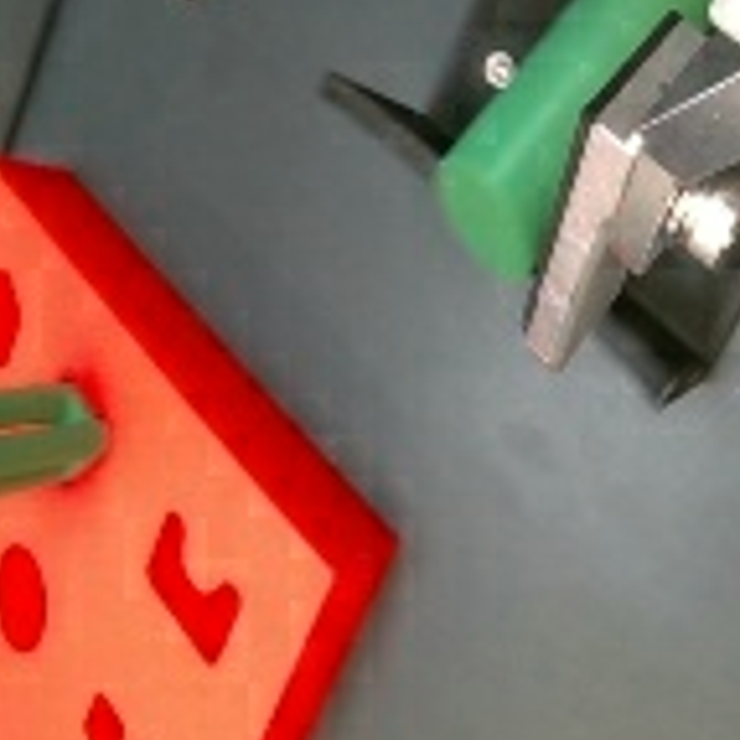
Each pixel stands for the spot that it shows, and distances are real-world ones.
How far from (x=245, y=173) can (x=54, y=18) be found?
14.5 centimetres

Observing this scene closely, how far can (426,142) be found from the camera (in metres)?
0.250

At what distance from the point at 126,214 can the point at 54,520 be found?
11.4 cm

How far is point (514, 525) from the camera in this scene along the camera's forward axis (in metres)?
0.300

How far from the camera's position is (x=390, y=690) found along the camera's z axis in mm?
326

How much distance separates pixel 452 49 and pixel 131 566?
0.197 meters

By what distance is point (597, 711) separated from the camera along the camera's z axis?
28.8 cm

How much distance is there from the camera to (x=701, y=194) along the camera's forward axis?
0.258m

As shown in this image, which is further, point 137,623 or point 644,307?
point 137,623

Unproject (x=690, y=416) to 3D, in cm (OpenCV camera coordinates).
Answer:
(10.3, 1.1, 27.0)

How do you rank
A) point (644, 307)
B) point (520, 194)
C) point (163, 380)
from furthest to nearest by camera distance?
point (163, 380), point (644, 307), point (520, 194)

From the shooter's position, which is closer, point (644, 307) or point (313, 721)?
point (644, 307)

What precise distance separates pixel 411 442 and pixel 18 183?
0.203 metres

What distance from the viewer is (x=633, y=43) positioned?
0.217 meters

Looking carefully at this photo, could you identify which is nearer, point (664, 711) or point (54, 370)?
point (664, 711)

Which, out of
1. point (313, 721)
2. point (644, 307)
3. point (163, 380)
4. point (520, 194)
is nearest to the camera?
point (520, 194)

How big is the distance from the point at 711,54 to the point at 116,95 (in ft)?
1.111

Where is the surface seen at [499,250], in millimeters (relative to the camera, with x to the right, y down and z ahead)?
(35, -24, 220)

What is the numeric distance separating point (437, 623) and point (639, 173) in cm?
22.6

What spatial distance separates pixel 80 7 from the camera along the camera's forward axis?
1.305ft

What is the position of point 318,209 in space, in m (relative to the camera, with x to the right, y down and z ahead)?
(-0.022, -0.050, 0.334)

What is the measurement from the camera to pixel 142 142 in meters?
0.381

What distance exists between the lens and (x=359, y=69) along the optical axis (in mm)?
323
